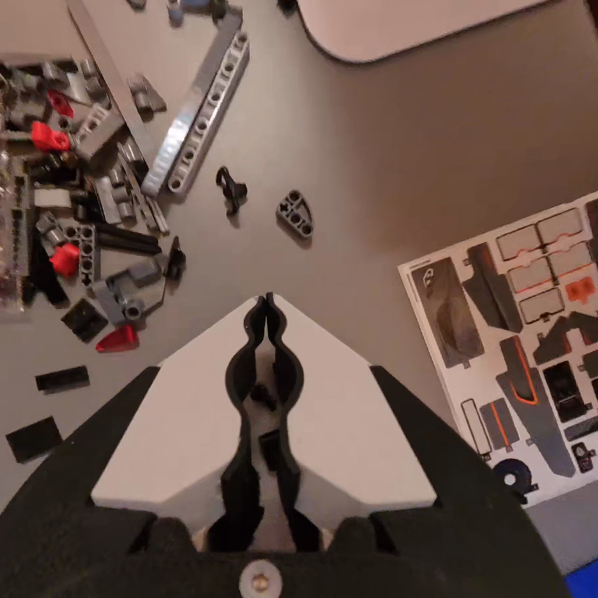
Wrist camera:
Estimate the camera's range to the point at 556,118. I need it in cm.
It's roughly 22.4 centimetres from the lens.
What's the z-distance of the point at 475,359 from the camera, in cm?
20.7 centimetres.
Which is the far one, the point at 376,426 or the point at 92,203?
The point at 92,203 is the farther one.
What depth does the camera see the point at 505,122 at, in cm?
About 22.0 centimetres.
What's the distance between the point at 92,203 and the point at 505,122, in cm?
About 22.5 centimetres apart.
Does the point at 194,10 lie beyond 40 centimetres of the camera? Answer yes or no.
no
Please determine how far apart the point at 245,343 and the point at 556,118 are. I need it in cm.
It's about 22.5 centimetres.
